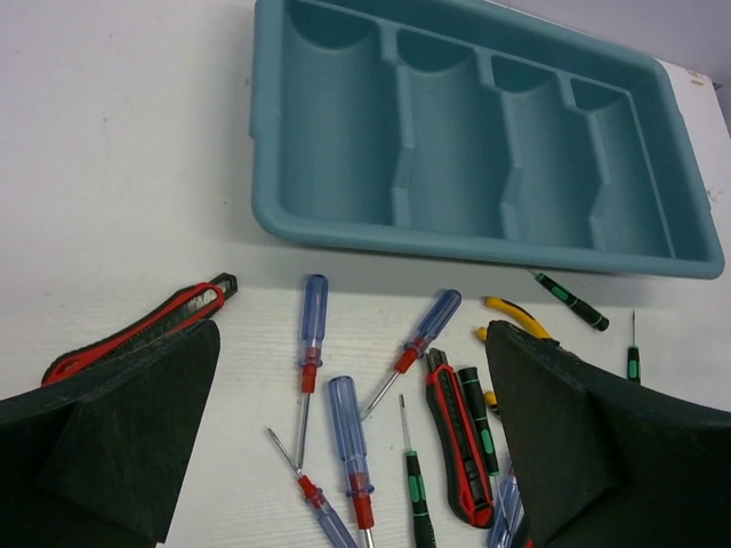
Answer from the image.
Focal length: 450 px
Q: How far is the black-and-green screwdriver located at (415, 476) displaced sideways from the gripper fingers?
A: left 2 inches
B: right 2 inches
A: B
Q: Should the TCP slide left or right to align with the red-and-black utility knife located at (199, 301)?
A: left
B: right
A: A
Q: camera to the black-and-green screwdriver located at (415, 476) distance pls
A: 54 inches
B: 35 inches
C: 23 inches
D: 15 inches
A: D
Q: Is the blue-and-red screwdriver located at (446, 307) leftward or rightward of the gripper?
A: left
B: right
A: B
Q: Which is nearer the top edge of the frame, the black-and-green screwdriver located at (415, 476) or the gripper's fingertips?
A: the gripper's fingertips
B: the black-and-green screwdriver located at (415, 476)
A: A
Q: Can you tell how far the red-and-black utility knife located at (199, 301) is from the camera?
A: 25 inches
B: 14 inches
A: B
